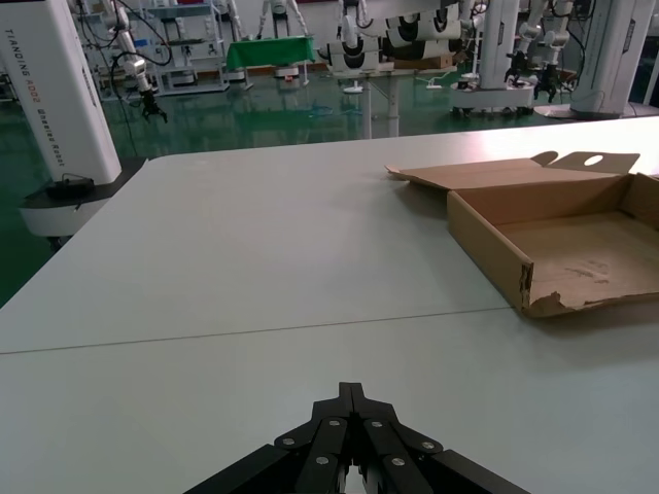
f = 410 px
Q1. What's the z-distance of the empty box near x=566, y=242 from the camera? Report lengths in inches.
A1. 18.0 inches

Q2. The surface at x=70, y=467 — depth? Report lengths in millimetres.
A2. 263 millimetres

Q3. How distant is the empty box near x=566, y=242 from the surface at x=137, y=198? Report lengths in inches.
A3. 25.0 inches

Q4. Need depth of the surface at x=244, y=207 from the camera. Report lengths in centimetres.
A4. 61.2 centimetres

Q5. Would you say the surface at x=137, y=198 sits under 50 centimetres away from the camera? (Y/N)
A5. N

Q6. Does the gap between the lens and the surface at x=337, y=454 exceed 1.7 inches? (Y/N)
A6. Y

